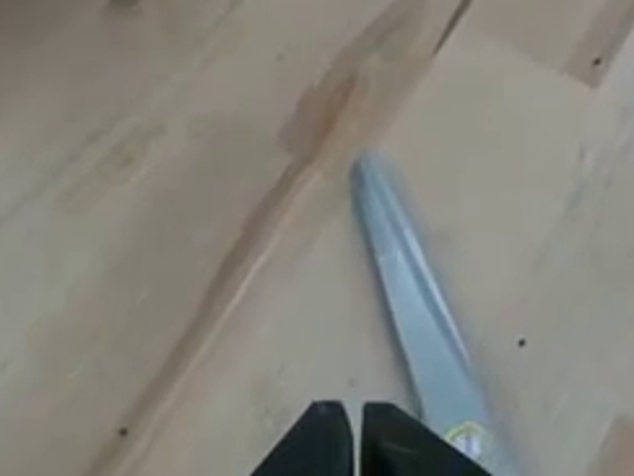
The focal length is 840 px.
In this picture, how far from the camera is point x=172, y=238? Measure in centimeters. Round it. Approximately 22 centimeters
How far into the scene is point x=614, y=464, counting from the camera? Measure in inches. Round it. Approximately 8 inches
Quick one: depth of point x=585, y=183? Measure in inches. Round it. Approximately 9 inches
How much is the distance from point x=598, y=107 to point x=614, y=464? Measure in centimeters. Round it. Approximately 10 centimeters
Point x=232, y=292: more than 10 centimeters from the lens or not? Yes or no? Yes
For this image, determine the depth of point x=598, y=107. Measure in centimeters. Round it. Approximately 24 centimeters
